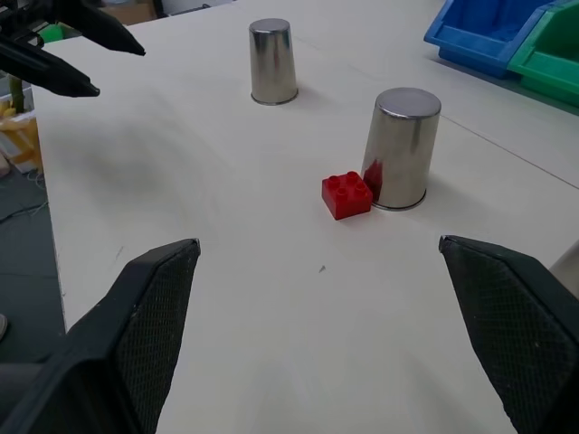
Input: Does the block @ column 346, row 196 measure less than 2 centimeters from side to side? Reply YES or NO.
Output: NO
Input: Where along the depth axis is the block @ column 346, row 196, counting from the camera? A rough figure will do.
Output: Depth: 27 centimeters.
